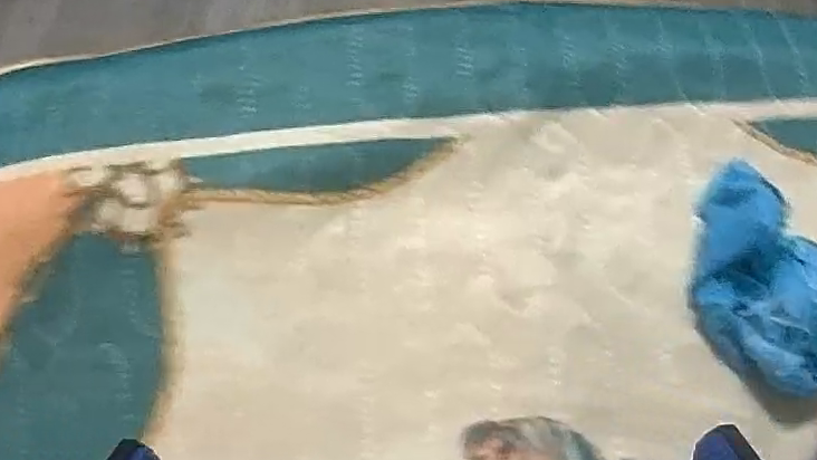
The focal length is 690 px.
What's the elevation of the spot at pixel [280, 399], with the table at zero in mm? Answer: 0
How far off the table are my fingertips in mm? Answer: 68
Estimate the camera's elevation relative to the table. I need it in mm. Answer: 202
